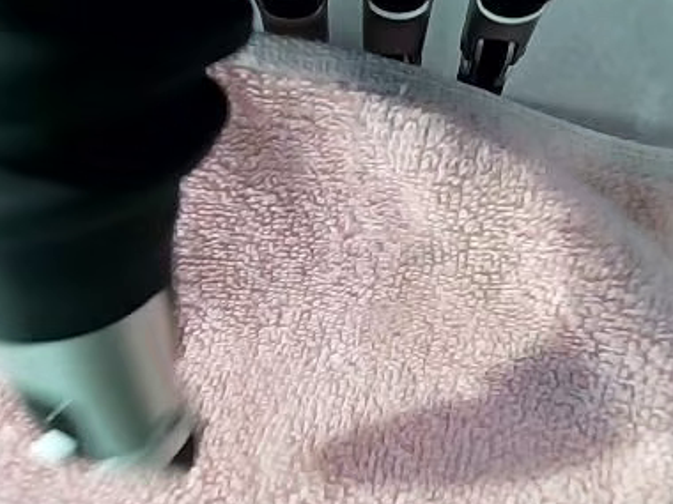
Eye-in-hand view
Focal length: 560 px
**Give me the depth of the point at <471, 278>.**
The camera is 114 mm from the point at <471, 278>.

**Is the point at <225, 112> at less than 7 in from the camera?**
yes

